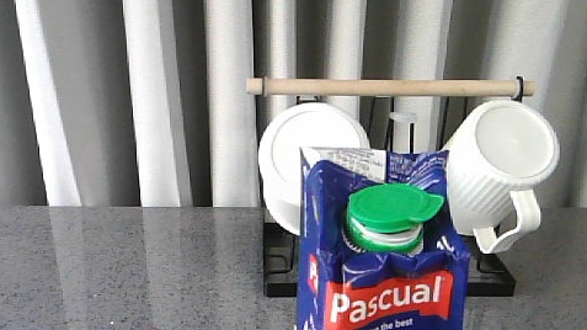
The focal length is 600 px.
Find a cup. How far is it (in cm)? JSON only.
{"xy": [503, 150], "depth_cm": 45.8}
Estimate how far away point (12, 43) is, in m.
0.651
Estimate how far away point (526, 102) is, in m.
0.661
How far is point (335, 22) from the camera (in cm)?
61.9
